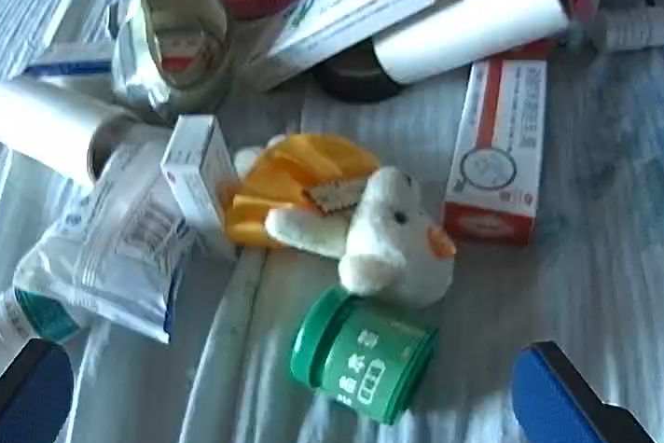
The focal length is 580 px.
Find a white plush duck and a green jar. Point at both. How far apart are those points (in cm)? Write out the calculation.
White plush duck: at (395, 254), depth ≈ 20.2 cm
Green jar: at (359, 351), depth ≈ 18.6 cm
Gap across the image ≈ 3.4 cm
Depth gap = 20.2 - 18.6 = 1.6 cm
Straight-line distance = √(gap across the image² + depth gap²) = √(3.4² + 1.6²) = 3.8 cm
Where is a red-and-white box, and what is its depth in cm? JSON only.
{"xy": [499, 145], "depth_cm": 25.0}
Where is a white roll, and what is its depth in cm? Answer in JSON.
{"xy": [499, 6], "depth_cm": 24.4}
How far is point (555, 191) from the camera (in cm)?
24.6
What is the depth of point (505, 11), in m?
0.243
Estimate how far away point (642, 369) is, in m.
0.192
